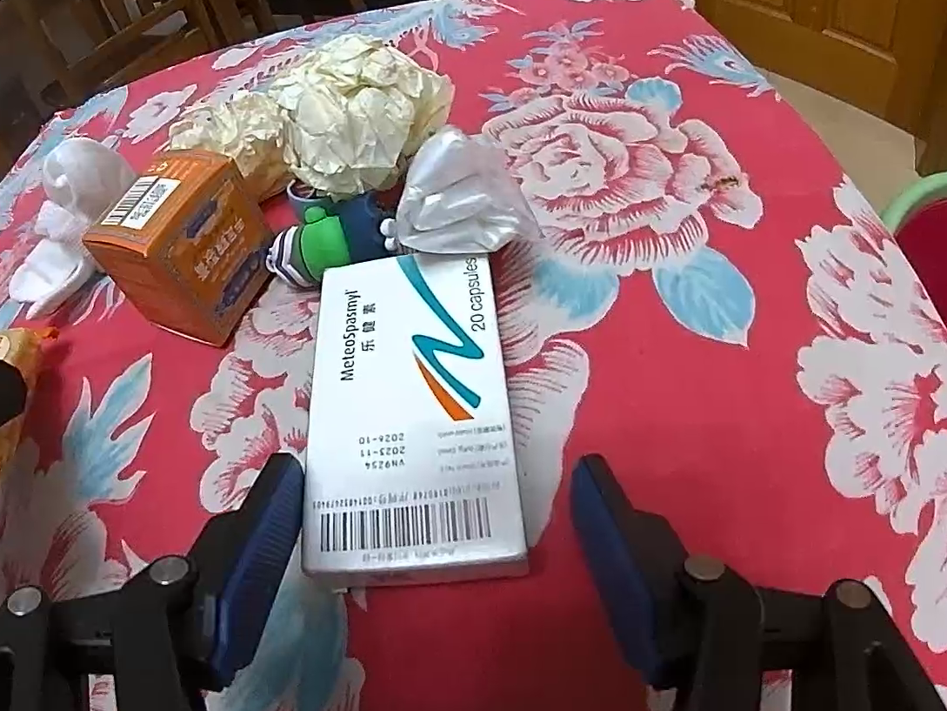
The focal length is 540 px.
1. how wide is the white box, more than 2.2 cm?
Yes
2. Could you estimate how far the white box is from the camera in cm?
12.1
